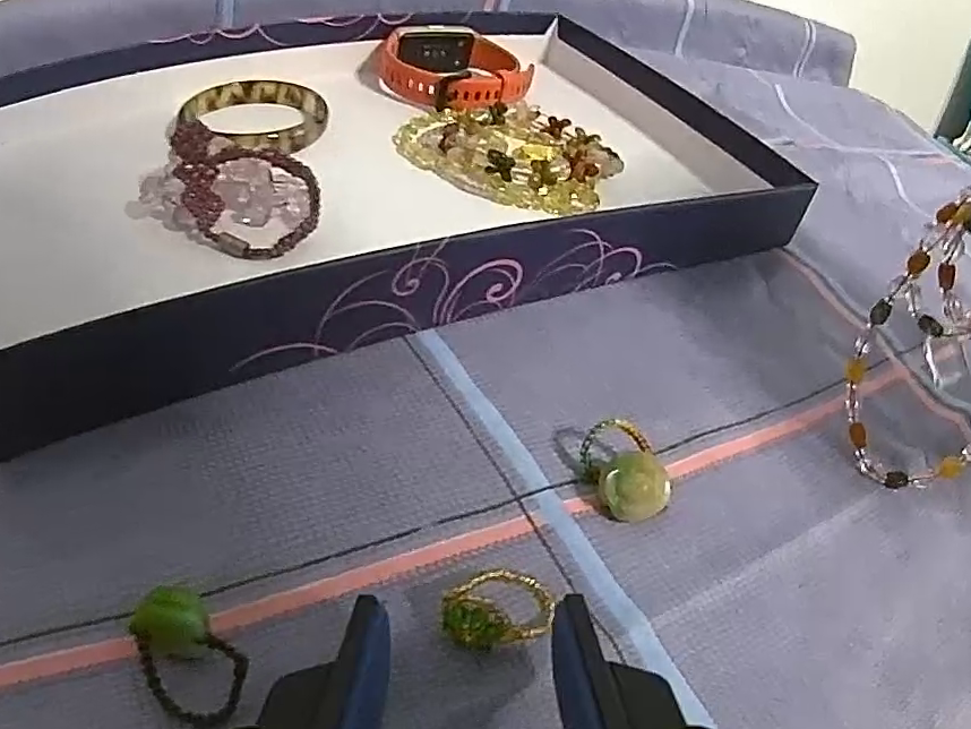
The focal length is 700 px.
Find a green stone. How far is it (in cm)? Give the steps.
Position in the image: (636, 489)
Edges: (634, 451), (634, 521)
Apparent size = 521 - 451 = 70 px
True size: about 1.7 cm
Distance from the camera = focal length * true size / apparent size = 700 * 1.7 / 70 = 17.0 cm
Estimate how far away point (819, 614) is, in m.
0.15
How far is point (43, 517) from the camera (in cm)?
13.4
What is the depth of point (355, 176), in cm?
23.8
